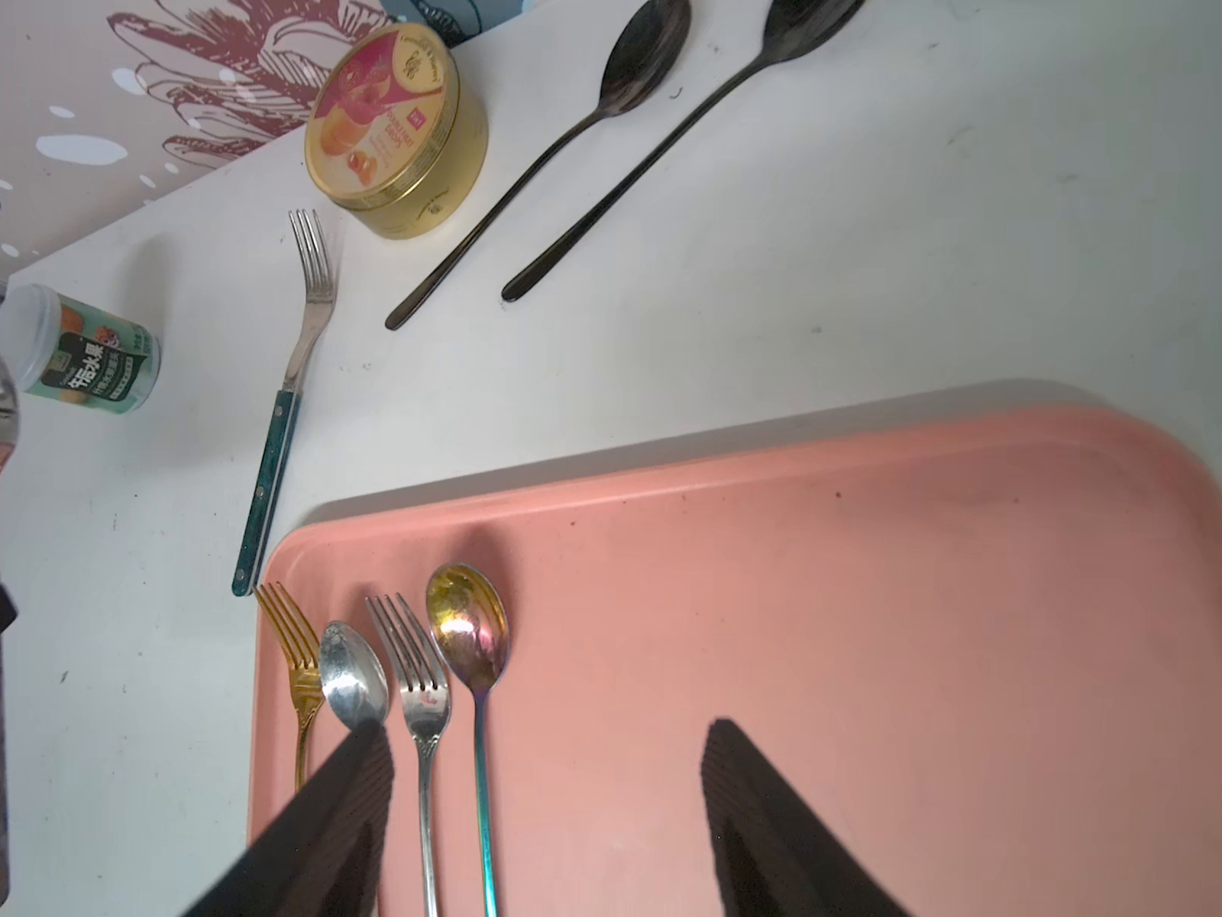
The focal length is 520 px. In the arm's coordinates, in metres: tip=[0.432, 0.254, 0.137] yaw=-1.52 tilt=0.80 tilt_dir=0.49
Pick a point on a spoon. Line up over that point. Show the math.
Spoon: pixel (646, 49)
Going straight down, the gripper lands at: (667, 665)
Offset right in the picture ≈ 0.006 m (measured parallel to the ground, though from here the point appears left of the landing spot)
Offset up in the picture ≈ 0.266 m
Picture right, in the arm's axes = (cos(yaw), sin(yaw)) = (cos(-1.52), sin(-1.52)) = (0.051, -0.999)
Picture up, in the arm's axes = (-sin(yaw), cos(yaw)) = (0.999, 0.051)
Move = offset right × picture right + offset up × picture up = 0.006 × (0.051, -0.999) + 0.266 × (0.999, 0.051) = (0.266, 0.008) m
Goal = tip + move = (0.432, 0.254) + (0.266, 0.008) = (0.698, 0.262) m
Length of the move = √(0.266² + 0.008²) = 0.266 m
Lined up before the move (within 0.02 m)? 0.266 ≥ 0.02, so no
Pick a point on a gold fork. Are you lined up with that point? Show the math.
Gold fork: pixel (295, 632)
Going straight down, the gripper lands at: (667, 665)
Offset right in the picture ≈ -0.189 m
Offset up in the picture ≈ 0.005 m
Picture right, in the arm's axes = (cos(yaw), sin(yaw)) = (cos(-1.52), sin(-1.52)) = (0.051, -0.999)
Picture up, in the arm's axes = (-sin(yaw), cos(yaw)) = (0.999, 0.051)
Move = offset right × picture right + offset up × picture up = -0.189 × (0.051, -0.999) + 0.005 × (0.999, 0.051) = (-0.005, 0.189) m
Goal = tip + move = (0.432, 0.254) + (-0.005, 0.189) = (0.427, 0.443) m
Length of the move = √((-0.005)² + 0.189²) = 0.189 m
Lined up (within 0.02 m)? 0.189 ≥ 0.02, so no
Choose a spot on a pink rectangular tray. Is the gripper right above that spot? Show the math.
Pink rectangular tray: pixel (967, 606)
Going straight down, the gripper lands at: (667, 665)
Offset right in the picture ≈ 0.100 m
Offset up in the picture ≈ 0.023 m
Picture right, in the arm's axes = (cos(yaw), sin(yaw)) = (cos(-1.52), sin(-1.52)) = (0.051, -0.999)
Picture up, in the arm's axes = (-sin(yaw), cos(yaw)) = (0.999, 0.051)
Move = offset right × picture right + offset up × picture up = 0.100 × (0.051, -0.999) + 0.023 × (0.999, 0.051) = (0.028, -0.099) m
Goal = tip + move = (0.432, 0.254) + (0.028, -0.099) = (0.460, 0.155) m
Length of the move = √(0.028² + (-0.099)²) = 0.103 m
Lined up (within 0.02 m)? 0.103 ≥ 0.02, so no
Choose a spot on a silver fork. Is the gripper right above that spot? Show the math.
Silver fork: pixel (412, 651)
Going straight down, the gripper lands at: (667, 665)
Offset right in the picture ≈ -0.117 m
Offset up in the picture ≈ 0.000 m
Picture right, in the arm's axes = (cos(yaw), sin(yaw)) = (cos(-1.52), sin(-1.52)) = (0.051, -0.999)
Picture up, in the arm's axes = (-sin(yaw), cos(yaw)) = (0.999, 0.051)
Move = offset right × picture right + offset up × picture up = -0.117 × (0.051, -0.999) + 0.000 × (0.999, 0.051) = (-0.006, 0.117) m
Goal = tip + move = (0.432, 0.254) + (-0.006, 0.117) = (0.426, 0.371) m
Length of the move = √((-0.006)² + 0.117²) = 0.117 m
Lined up (within 0.02 m)? 0.117 ≥ 0.02, so no
